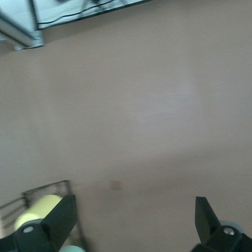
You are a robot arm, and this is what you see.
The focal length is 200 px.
Identify whether the yellow cup near (36,210) is left or right of the gripper in the image.
left

What's the distance from my viewpoint to the yellow cup near (36,210)?
about 42.7 cm

